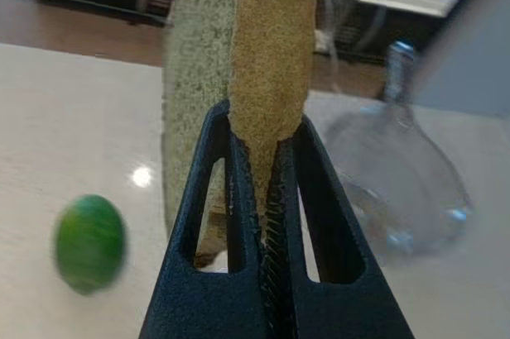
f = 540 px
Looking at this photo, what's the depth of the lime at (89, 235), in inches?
It's 17.4in away.

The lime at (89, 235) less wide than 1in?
No.

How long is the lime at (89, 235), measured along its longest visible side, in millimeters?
It's about 84mm long.

